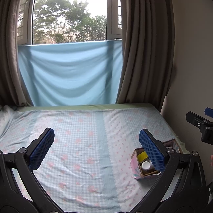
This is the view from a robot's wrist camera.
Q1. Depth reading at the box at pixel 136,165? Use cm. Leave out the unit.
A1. 45.8

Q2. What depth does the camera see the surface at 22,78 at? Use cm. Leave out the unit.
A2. 83.9

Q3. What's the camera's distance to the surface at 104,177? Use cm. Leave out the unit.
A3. 45.8

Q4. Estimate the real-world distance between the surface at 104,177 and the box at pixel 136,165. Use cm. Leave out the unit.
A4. 18.8

